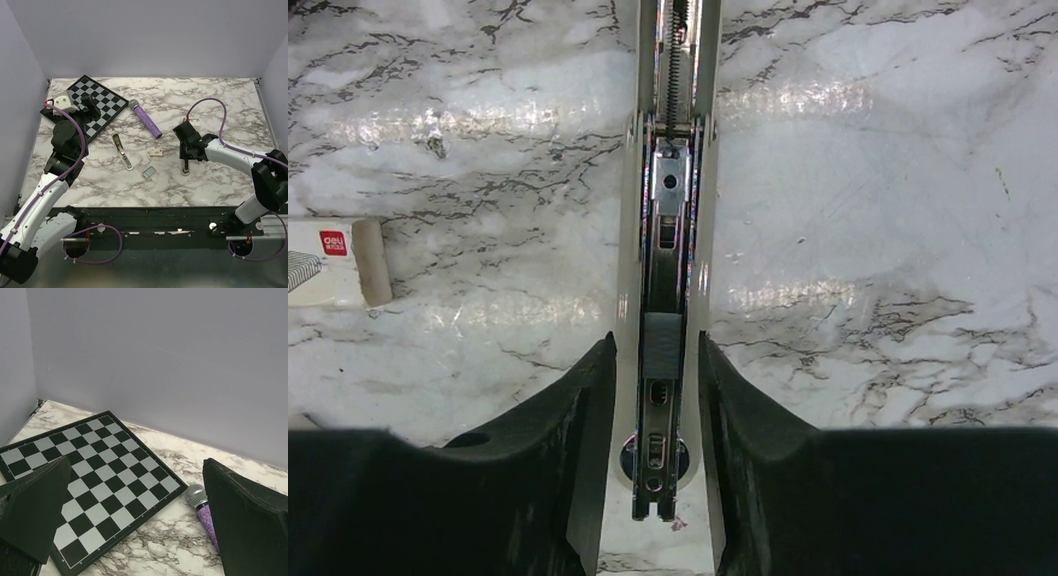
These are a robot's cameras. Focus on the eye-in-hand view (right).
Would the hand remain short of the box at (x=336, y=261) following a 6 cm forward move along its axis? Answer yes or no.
no
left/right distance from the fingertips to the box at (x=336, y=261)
left 10.9 cm
